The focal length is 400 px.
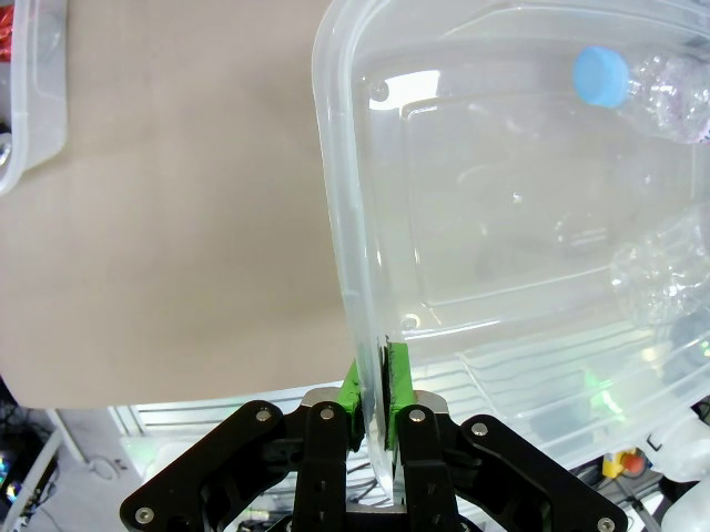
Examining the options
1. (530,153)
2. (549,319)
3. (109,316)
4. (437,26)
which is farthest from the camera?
(109,316)

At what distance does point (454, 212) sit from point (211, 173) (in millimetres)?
199

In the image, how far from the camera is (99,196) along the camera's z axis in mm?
309

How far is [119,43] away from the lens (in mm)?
263

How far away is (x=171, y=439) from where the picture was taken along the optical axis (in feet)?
1.921

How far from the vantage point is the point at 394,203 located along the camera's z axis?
0.921ft

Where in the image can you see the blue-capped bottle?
(677, 93)

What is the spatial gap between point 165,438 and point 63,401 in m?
0.239

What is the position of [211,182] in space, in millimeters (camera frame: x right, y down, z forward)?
(-121, -75, 319)

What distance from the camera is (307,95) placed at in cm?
30.3

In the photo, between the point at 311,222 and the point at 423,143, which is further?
the point at 311,222

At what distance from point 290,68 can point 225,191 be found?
11.5 cm

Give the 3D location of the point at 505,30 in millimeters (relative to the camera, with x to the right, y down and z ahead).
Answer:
(111, -178, 245)

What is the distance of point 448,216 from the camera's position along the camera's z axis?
0.290m

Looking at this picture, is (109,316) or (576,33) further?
(109,316)

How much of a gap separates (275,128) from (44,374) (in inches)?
15.43

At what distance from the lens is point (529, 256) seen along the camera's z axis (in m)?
0.307

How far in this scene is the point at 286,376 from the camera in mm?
394
